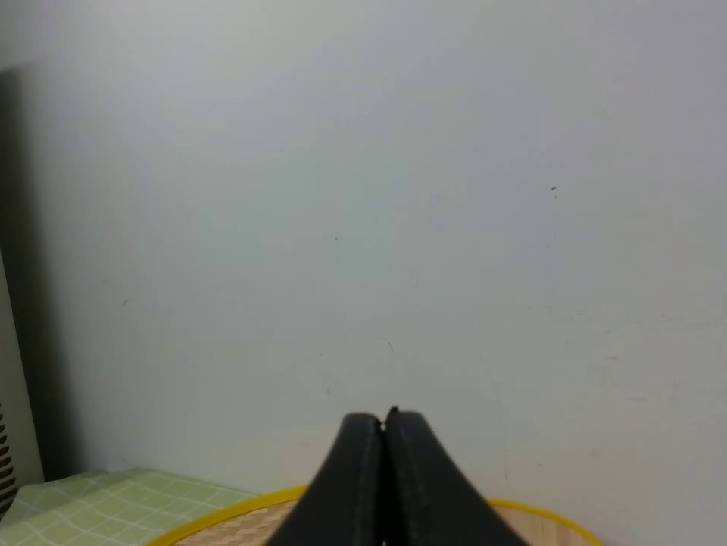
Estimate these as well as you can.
Measured from the camera, the point at (131, 106) is 99 centimeters away.
Measured from the camera, the point at (603, 504) is 68 centimeters away.
Measured from the camera, the point at (128, 158) is 102 centimeters away.
Measured from the camera, the point at (541, 469) is 72 centimeters away.
Measured from the camera, the point at (172, 249) is 99 centimeters away.
